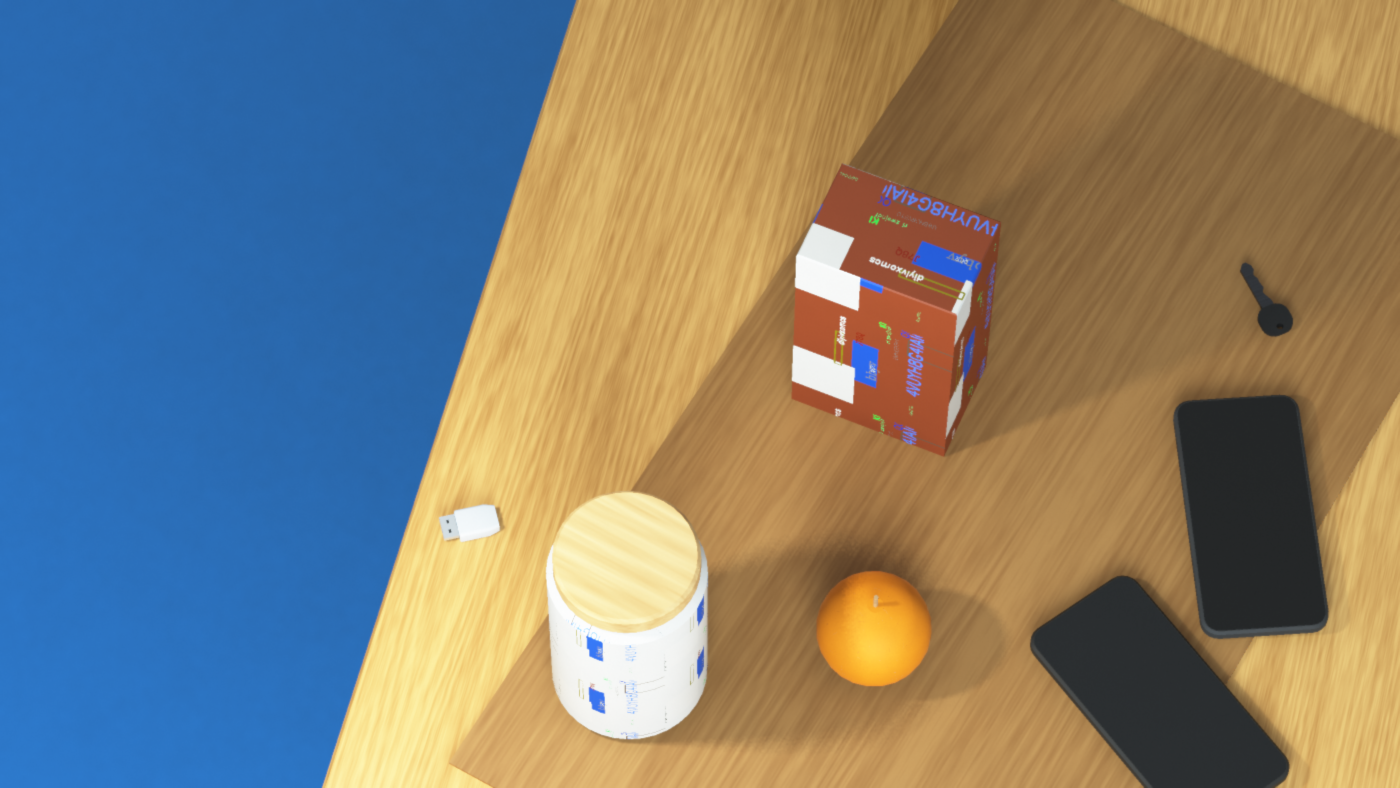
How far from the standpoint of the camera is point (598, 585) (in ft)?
8.819

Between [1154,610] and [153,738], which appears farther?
[153,738]

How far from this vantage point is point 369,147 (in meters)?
3.876

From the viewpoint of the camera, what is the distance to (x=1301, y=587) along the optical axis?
9.324 ft

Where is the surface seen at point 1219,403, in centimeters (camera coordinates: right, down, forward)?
(29.8, 0.5, 289.8)

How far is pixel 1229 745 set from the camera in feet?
9.172

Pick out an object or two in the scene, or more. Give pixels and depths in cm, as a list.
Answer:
- plug [470,523]: 286.2 cm
- jar [628,615]: 268.0 cm

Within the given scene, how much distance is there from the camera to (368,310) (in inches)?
149.89

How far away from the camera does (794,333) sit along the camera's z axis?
9.315 feet

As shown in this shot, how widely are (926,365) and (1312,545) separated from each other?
24.8 centimetres

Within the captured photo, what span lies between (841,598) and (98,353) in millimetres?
1142

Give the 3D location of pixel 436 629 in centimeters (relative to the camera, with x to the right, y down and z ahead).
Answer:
(-14.8, 13.3, 284.0)

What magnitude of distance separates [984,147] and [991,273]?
19.8 centimetres

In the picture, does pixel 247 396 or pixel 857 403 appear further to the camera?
pixel 247 396

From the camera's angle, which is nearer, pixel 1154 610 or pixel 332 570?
pixel 1154 610

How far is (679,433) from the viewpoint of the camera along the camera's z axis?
289.8cm

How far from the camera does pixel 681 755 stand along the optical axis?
2801 mm

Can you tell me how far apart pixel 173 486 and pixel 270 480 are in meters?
0.072
